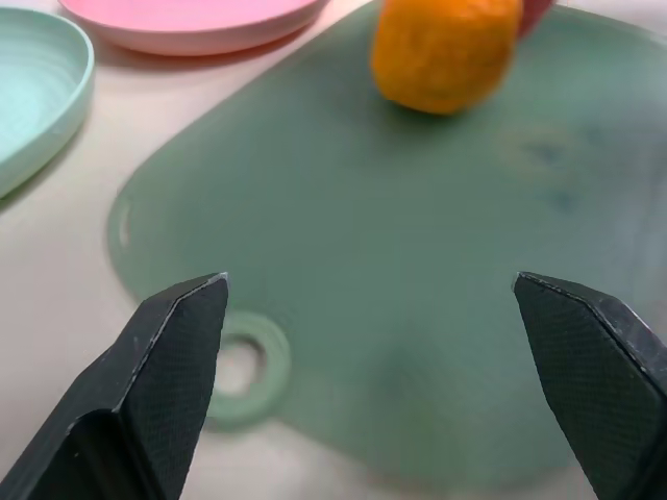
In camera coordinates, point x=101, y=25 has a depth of 23.2 centimetres.
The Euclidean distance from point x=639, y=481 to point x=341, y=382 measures 7.9 centimetres.
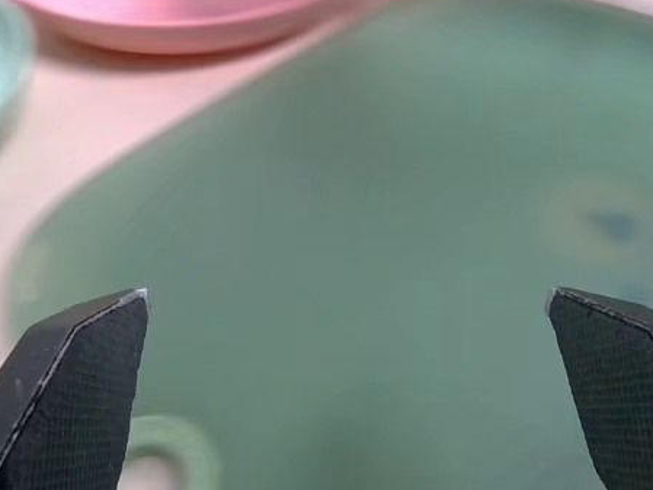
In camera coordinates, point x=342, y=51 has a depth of 27.9 centimetres.
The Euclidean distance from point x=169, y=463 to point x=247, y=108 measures 15.5 centimetres.
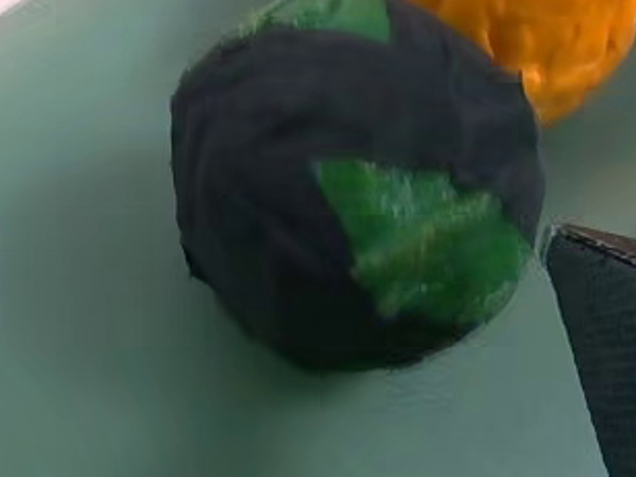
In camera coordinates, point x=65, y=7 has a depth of 19.6 centimetres.
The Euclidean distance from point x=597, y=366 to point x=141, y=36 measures 13.7 centimetres.
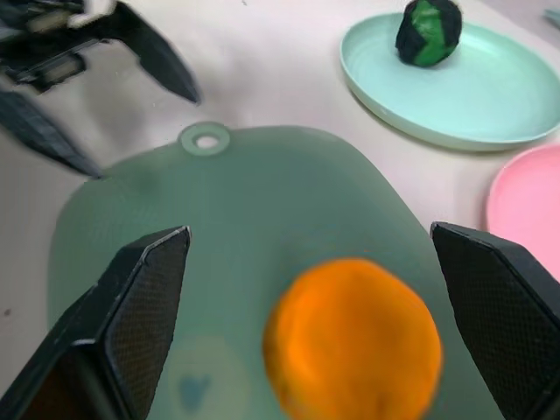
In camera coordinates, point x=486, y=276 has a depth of 7.4 centimetres.
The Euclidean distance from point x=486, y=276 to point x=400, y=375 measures 5.6 centimetres.
